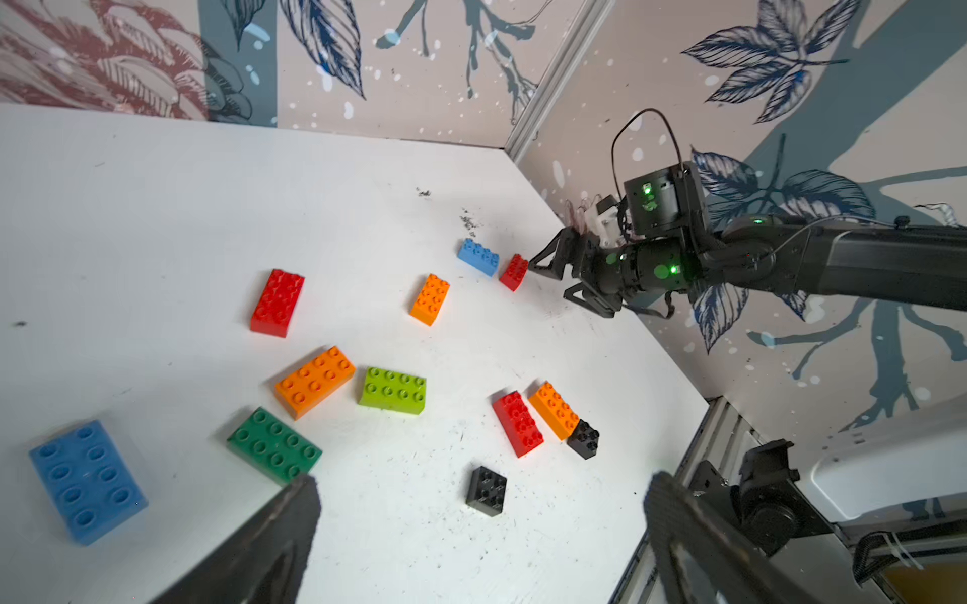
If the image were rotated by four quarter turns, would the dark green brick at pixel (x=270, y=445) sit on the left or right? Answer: left
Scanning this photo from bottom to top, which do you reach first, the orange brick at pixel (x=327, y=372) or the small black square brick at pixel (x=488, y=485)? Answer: the small black square brick
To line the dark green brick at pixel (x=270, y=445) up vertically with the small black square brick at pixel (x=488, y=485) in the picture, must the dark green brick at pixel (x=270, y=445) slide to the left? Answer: no
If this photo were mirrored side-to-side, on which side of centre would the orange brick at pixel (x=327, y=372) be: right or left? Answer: right
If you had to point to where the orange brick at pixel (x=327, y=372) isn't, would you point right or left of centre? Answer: right
